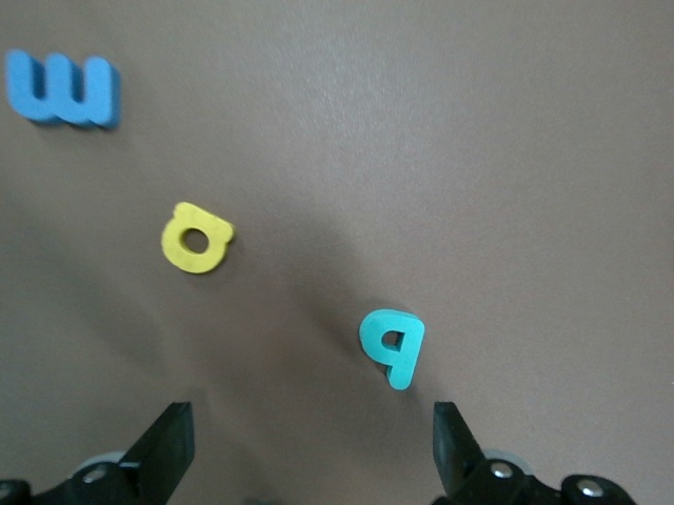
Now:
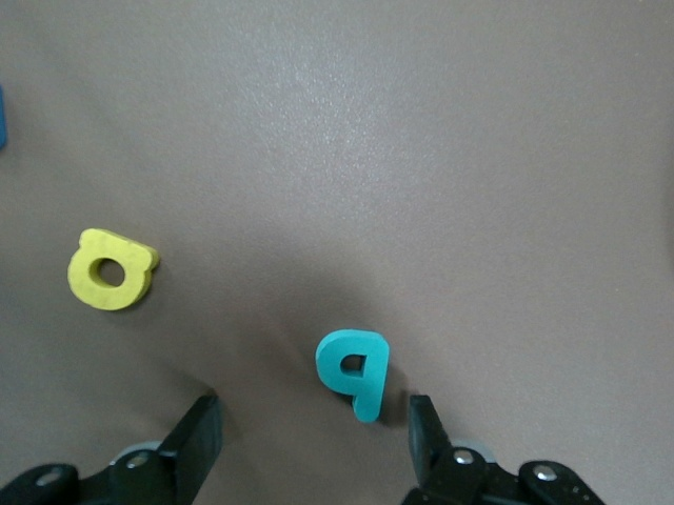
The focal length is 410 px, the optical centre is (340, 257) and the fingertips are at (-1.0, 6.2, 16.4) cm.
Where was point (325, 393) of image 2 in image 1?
[365, 360]
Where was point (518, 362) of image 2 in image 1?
[533, 352]
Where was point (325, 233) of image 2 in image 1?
[379, 224]
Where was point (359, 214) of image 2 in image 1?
[410, 210]
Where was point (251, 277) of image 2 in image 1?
[311, 256]
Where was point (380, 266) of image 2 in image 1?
[423, 258]
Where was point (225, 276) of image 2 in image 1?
[290, 253]
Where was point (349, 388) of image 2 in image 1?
[386, 360]
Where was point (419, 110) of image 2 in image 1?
[471, 125]
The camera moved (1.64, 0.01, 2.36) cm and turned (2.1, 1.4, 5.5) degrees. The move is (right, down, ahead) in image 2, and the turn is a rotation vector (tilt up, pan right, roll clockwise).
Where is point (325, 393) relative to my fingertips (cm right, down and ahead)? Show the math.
In image 1: (365, 360)
Lens distortion: small
With the camera's turn undone = (365, 360) rotated by (-2.1, -1.4, -5.5) degrees = (366, 374)
Shift in x = 366 - 325 = 41 px
Pixels from centre = 366 - 340 = 26 px
Depth = (focal length * move right - pixels from centre * move ahead) / shift = (410 * 1.64 - 26 * 2.36) / 41 = (672.4 - 61.36) / 41 = 611.04 / 41 = 14.9 cm
Right of the camera = (x - centre x) * depth / focal length = (325 - 340) * 14.9 / 410 = -0.5 cm
Down from the camera = (y - centre y) * depth / focal length = (393 - 257) * 14.9 / 410 = 4.9 cm
Offset = (right, down, depth) - fingertips = (-0.5, 4.9, 14.9) - (-1.0, 6.2, 16.4) = (0.5, -1.3, -1.5) cm
Is that point where the fingertips would close? maybe
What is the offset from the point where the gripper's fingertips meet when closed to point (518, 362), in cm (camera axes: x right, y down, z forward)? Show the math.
In image 1: (533, 352)
Lens distortion: small
With the camera's turn undone = (533, 352) rotated by (-2.1, -1.4, -5.5) degrees = (531, 348)
Shift in y = 348 - 362 = -14 px
Pixels from centre = 348 - 257 = 91 px
Depth = (focal length * move down - pixels from centre * move ahead) / shift = (410 * 0.01 - 91 * 2.36) / (-14) = (4.1 - 214.76) / (-14) = -210.66 / (-14) = 15.0 cm
Right of the camera = (x - centre x) * depth / focal length = (518 - 340) * 15.0 / 410 = 6.5 cm
Down from the camera = (y - centre y) * depth / focal length = (362 - 257) * 15.0 / 410 = 3.8 cm
Offset = (right, down, depth) - fingertips = (6.5, 3.8, 15.0) - (-1.0, 6.2, 16.4) = (7.5, -2.4, -1.4) cm
Is that point where the fingertips would close? no
